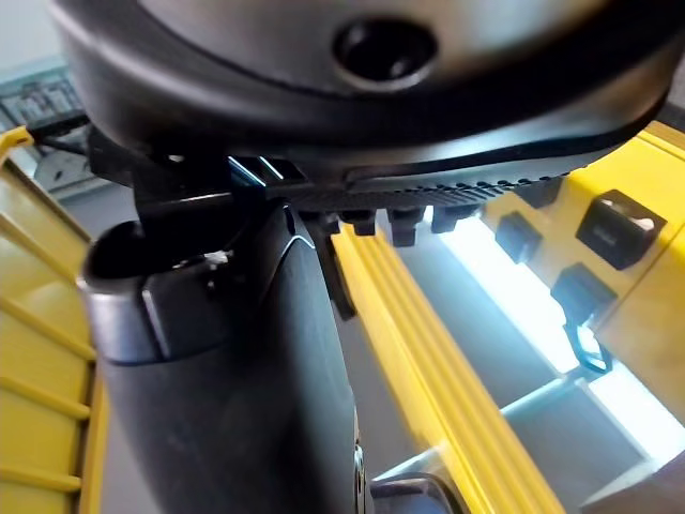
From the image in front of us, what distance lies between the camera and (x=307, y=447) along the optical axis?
6.2 cm

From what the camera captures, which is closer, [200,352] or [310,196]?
[200,352]

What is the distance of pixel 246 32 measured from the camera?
41 millimetres

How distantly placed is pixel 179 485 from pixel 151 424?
0.041 feet

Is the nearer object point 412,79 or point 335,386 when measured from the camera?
point 412,79

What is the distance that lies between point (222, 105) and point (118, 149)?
0.094ft

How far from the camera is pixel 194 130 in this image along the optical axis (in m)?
0.053

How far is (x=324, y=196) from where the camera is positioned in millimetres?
72

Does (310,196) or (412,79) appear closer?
(412,79)

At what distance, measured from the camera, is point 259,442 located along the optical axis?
5.5cm

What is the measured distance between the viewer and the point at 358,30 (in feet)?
0.139

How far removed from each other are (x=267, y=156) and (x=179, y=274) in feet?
0.085

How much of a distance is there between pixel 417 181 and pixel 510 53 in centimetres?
2.7

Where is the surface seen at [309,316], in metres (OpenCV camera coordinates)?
(-0.008, 0.011, 0.064)

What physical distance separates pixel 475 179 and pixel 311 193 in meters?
0.035

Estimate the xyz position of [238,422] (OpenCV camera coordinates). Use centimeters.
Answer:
(-1.8, 2.6, 5.3)

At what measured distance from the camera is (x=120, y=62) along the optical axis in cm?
4.5

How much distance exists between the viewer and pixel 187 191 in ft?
0.192

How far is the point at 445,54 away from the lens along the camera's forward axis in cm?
4.5

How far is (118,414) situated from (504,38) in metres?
0.081

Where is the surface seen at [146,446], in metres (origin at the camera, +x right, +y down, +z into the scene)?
(-0.032, 0.029, 0.052)
